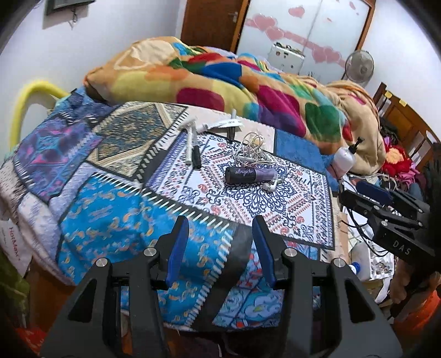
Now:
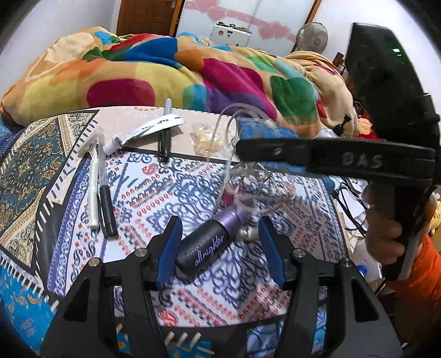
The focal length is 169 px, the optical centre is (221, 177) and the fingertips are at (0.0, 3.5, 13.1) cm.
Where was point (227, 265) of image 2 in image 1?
[252, 194]
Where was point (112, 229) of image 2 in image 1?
[199, 165]
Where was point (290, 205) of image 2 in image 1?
[296, 181]
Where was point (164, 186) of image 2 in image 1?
[228, 154]
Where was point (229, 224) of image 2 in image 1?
[258, 172]
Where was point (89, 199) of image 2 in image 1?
[187, 150]
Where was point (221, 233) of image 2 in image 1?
[253, 172]
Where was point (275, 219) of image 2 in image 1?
[284, 184]
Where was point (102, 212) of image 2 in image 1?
[194, 157]
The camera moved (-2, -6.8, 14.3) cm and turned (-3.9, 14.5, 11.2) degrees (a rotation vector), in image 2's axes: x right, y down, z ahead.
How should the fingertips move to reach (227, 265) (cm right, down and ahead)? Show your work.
Match in image 1: (252, 194)
Lens distortion: too large to triangulate
Depth by eye ≈ 12.8 cm
Right of the camera ≈ 0.5 cm
Down from the camera ≈ 7.3 cm
Offset = (right, down, depth) - fingertips = (0.5, 7.3, 12.8) - (0.0, 3.5, 13.1) = (0.5, 3.8, -0.3) cm
Would closing now pinch that exact spot? no
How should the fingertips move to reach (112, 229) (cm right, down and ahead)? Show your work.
Match in image 1: (199, 165)
Lens distortion: too large to triangulate
Depth by eye ≈ 11.4 cm
Right of the camera ≈ -9.0 cm
Down from the camera ≈ 4.3 cm
Offset = (right, down, depth) - fingertips = (-9.0, 4.3, 11.4) - (0.0, 3.5, 13.1) = (-9.0, 0.8, -1.7) cm
Would closing now pinch that exact spot? no
